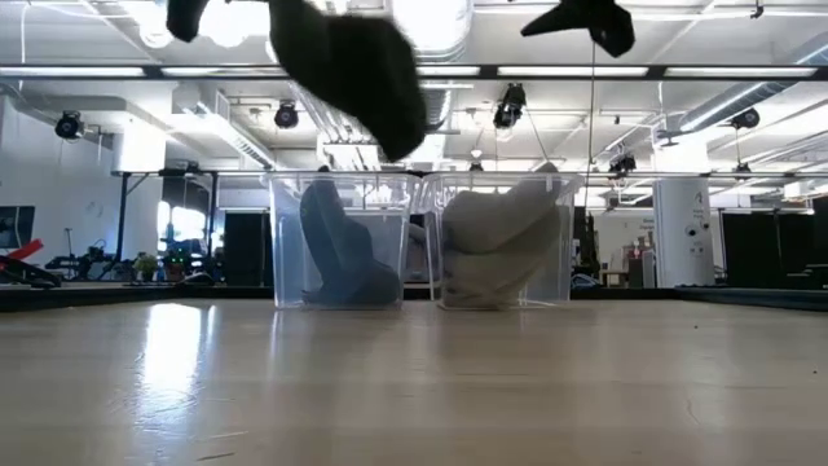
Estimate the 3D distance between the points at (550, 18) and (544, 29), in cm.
1.1
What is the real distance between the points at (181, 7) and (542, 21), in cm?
36.1
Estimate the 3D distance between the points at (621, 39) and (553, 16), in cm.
7.5
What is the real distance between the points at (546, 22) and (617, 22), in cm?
7.0
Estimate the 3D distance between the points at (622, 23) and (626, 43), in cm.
2.3
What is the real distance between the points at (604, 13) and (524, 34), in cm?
8.4
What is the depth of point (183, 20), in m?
0.425
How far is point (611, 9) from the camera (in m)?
0.437
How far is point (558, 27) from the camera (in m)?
0.428
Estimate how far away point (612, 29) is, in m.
0.427
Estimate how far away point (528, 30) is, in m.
0.434
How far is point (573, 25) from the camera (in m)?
0.425
